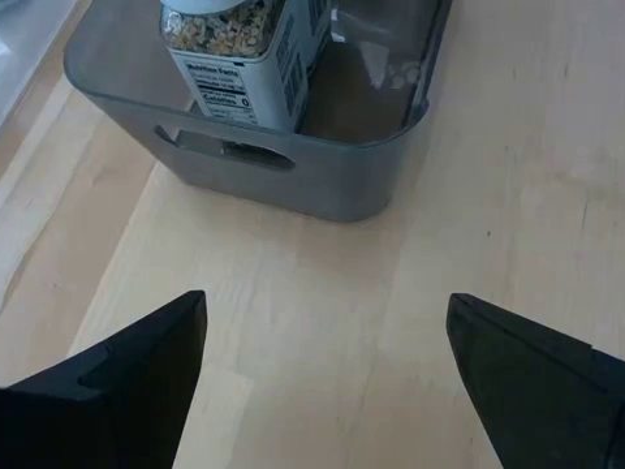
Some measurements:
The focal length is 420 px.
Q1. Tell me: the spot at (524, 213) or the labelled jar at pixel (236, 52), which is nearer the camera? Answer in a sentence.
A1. Between the spot at (524, 213) and the labelled jar at pixel (236, 52), the one closer to the camera is the labelled jar at pixel (236, 52).

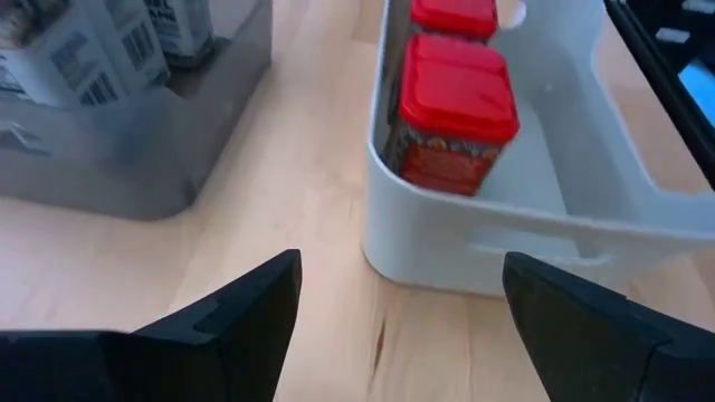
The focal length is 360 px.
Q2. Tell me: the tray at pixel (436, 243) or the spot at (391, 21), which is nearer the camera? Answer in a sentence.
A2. Between the tray at pixel (436, 243) and the spot at (391, 21), the one closer to the camera is the tray at pixel (436, 243).

